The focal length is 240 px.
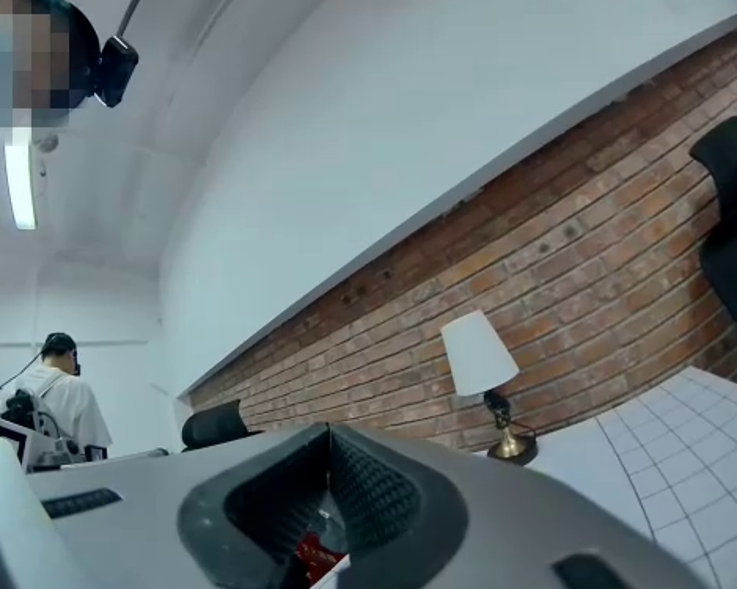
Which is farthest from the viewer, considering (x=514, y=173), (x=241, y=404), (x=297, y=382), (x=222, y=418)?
(x=241, y=404)

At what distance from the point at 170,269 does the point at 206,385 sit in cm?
135.9

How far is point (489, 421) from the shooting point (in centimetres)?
62.2

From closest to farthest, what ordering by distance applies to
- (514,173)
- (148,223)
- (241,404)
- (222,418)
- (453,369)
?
(453,369) < (514,173) < (222,418) < (241,404) < (148,223)

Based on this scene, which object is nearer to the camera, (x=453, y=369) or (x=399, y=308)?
(x=453, y=369)

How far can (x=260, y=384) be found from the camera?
1.228 metres

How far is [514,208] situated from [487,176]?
0.121m

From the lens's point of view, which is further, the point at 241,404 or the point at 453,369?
the point at 241,404

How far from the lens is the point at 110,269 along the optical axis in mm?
1879

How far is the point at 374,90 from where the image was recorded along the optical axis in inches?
28.77

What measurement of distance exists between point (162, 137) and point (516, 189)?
226.7 cm

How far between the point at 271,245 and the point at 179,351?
1.696 m

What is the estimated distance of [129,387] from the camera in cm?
165.6

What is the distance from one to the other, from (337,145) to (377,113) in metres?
0.187

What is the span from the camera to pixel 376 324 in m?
0.851

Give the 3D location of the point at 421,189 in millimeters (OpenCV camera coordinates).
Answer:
(151, -288, 635)

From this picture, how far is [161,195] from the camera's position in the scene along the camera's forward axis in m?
1.643

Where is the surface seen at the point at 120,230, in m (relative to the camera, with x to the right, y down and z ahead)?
(-2.532, -0.737, 1.650)

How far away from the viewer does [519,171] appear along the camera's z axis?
0.621 meters

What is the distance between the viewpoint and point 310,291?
850 mm

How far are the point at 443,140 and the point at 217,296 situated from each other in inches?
54.91

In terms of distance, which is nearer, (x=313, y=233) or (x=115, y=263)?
(x=313, y=233)

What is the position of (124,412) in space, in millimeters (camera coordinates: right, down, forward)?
(-2470, 1208, 1508)
